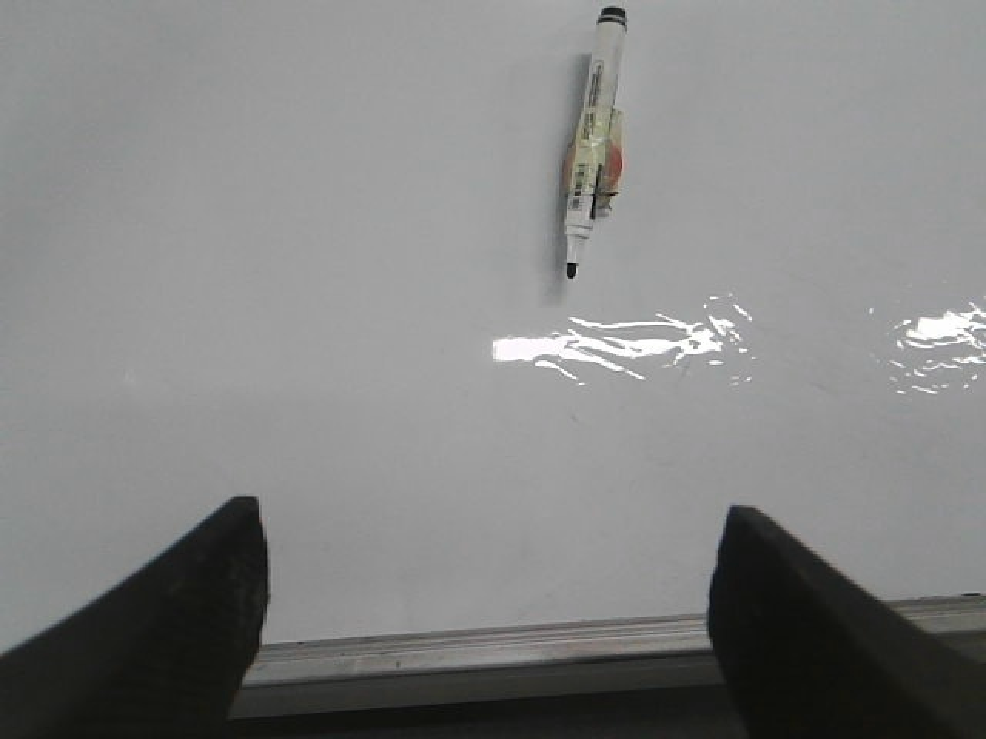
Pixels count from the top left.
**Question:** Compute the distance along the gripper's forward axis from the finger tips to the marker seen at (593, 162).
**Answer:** The marker seen at (593, 162): 0.29 m.

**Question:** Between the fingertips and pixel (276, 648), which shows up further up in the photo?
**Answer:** In the photo, the fingertips appear further up.

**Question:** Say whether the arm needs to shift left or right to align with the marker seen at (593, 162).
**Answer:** Right, as far as I can tell.

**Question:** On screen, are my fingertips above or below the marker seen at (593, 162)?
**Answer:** The fingertips appear below the marker seen at (593, 162) in the image.

